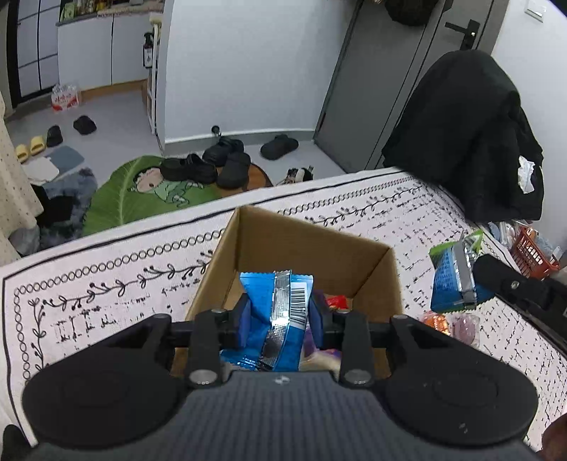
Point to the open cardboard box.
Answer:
(305, 245)

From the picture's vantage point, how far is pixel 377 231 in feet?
1.236

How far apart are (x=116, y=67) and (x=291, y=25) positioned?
4.903ft

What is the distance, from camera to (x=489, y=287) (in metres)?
0.112

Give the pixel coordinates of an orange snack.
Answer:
(436, 321)

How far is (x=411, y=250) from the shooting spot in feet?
1.181

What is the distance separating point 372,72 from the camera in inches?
40.91

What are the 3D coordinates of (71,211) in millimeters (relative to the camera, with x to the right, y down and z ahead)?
(-798, -95, 770)

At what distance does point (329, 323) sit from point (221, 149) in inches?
44.80

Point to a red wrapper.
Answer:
(337,301)

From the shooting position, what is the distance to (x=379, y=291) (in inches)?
8.85

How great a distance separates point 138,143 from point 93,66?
3.656ft

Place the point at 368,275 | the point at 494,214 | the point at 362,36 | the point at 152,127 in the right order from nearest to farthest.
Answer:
the point at 368,275, the point at 494,214, the point at 362,36, the point at 152,127

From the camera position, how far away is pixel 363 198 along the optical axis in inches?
16.48

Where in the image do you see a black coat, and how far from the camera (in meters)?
(471, 135), 0.381 meters

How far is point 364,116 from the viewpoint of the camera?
45.98 inches

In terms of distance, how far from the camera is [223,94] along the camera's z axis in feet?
3.487

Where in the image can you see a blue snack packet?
[275, 312]

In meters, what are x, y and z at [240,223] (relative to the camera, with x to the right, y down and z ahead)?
(-0.036, -0.012, 0.239)

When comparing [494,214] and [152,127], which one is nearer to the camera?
[494,214]

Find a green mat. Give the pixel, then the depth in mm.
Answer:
(142, 192), 936 mm

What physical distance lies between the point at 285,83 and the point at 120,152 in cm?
89.3

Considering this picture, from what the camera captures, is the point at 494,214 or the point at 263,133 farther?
the point at 263,133
